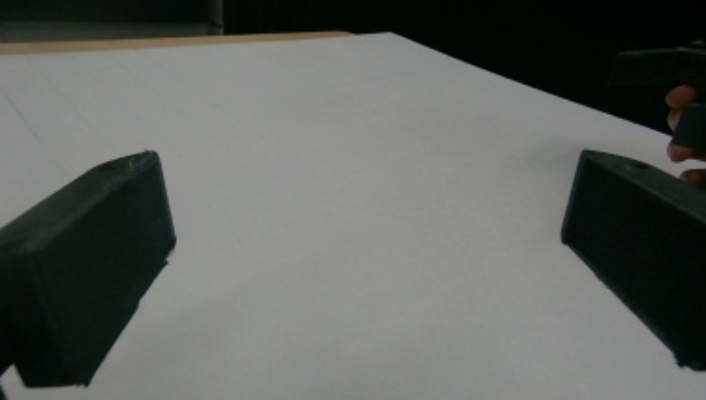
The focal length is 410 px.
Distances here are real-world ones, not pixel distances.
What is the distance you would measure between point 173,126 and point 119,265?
238 millimetres

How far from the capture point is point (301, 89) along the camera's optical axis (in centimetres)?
38.7

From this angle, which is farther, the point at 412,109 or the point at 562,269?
the point at 412,109

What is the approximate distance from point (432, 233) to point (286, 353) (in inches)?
4.46

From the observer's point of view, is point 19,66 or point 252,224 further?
point 19,66

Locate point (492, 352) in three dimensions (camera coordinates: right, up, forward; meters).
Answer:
(0.059, -0.064, 0.172)

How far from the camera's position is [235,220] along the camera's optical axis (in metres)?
0.210

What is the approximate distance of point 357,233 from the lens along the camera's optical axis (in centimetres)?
22.0

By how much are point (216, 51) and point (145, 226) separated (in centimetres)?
41.7

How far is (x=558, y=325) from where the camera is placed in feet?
0.629

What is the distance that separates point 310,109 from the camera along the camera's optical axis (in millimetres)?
351

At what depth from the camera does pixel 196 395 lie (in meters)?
0.134

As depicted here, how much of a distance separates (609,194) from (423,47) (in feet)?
2.057

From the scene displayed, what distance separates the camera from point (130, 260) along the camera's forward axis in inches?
2.80

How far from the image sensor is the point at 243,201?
22.4 cm

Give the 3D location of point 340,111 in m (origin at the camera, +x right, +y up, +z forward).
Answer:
(-0.011, 0.078, 0.357)

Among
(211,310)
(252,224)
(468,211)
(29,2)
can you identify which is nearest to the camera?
(211,310)

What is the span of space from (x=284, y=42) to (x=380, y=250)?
0.399 meters

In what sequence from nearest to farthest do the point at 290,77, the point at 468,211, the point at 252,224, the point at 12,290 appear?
1. the point at 12,290
2. the point at 252,224
3. the point at 468,211
4. the point at 290,77

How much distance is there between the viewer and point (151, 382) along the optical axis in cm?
13.4

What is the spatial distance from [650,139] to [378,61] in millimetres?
328

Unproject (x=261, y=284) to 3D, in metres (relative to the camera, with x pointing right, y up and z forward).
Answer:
(-0.040, -0.037, 0.178)

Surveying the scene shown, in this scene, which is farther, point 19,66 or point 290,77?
point 290,77
